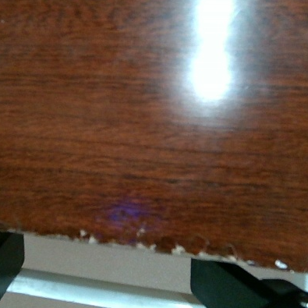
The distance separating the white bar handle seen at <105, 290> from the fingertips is 3 centimeters.
